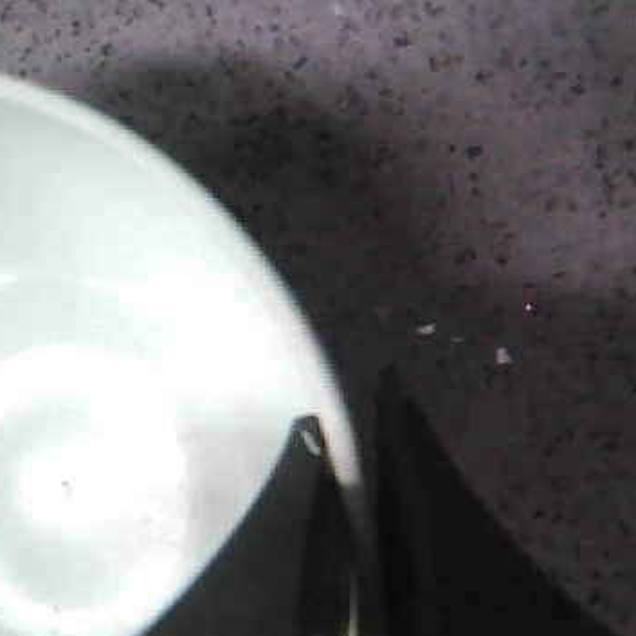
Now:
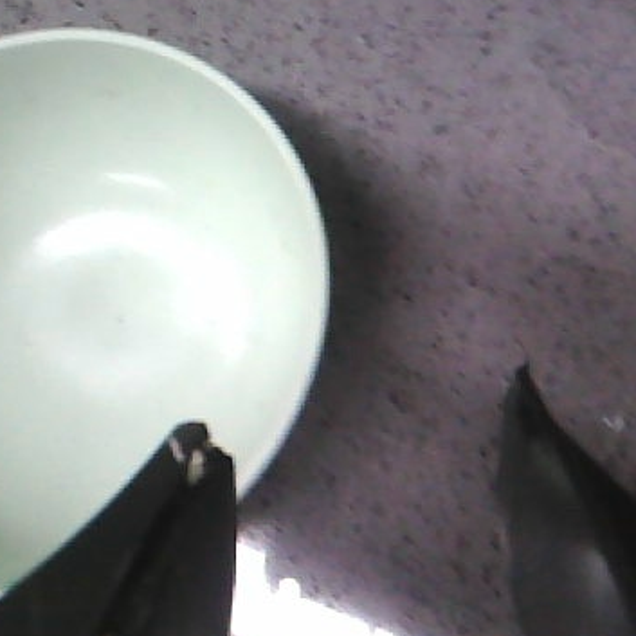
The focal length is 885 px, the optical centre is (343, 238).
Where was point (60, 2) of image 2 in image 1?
out of view
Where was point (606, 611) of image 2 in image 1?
on the gripper
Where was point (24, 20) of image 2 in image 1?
out of view
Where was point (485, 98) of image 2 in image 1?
out of view
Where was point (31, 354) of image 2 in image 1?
out of view
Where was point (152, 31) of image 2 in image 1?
out of view
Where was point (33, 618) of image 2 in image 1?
on the gripper
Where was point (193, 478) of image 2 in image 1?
on the gripper
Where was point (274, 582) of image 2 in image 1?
out of view
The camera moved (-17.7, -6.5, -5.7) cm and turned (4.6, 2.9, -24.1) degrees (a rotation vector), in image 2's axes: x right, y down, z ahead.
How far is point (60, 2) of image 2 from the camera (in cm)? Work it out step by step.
Match in image 1: out of view, so can't triangulate
Estimated depth ≈ 28.3 cm
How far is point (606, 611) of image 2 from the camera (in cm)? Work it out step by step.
Match in image 1: it moves with the camera, so can't triangulate
Estimated depth ≈ 7.3 cm
